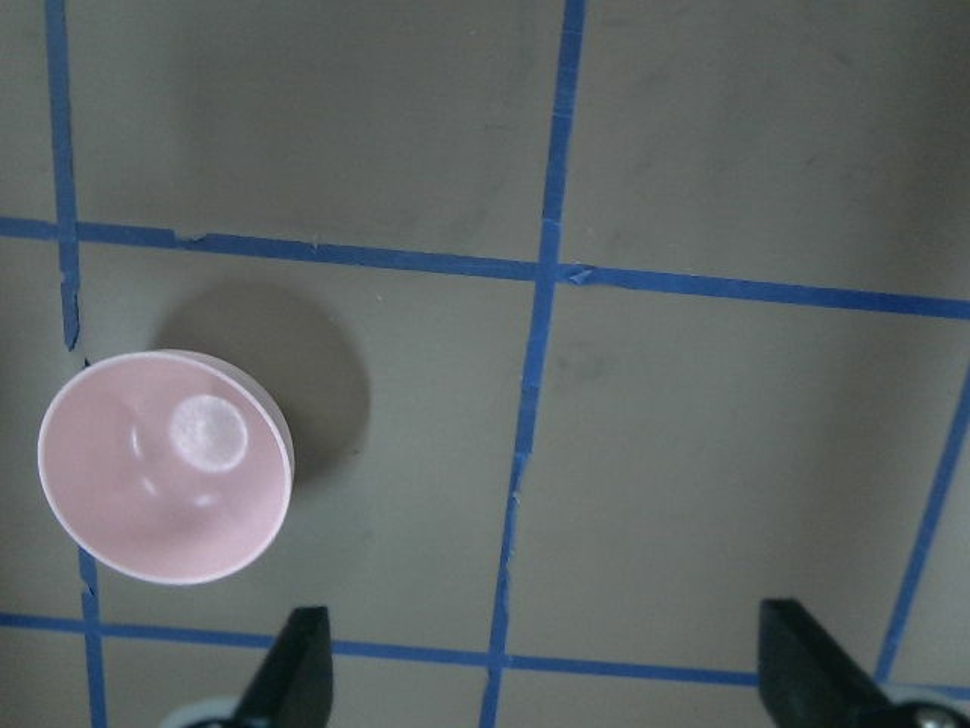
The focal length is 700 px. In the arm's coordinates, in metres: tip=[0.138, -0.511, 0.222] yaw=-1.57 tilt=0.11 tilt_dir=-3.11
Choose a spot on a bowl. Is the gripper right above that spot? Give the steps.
Bowl: pixel (167, 448)
Spot straight below the gripper: (511, 387)
Gap right in the image ≈ -0.189 m
Gap up in the image ≈ -0.029 m
Image right, in the arm's axes = (cos(yaw), sin(yaw)) = (cos(-1.57), sin(-1.57)) = (0.001, -1.000)
Image up, in the arm's axes = (-sin(yaw), cos(yaw)) = (1.000, 0.001)
Move = gap right × image right + gap up × image up = -0.189 × (0.001, -1.000) + (-0.029) × (1.000, 0.001) = (-0.029, 0.189) m
Target = tip + move = (0.138, -0.511) + (-0.029, 0.189) = (0.109, -0.322) m
Distance to move = √((-0.029)² + 0.189²) = 0.191 m
Lined up (within 0.02 m)? 0.191 ≥ 0.02, so no
